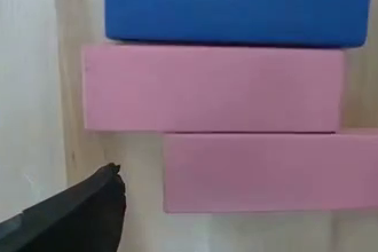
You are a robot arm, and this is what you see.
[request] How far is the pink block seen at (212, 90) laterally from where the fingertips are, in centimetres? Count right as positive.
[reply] -1.6
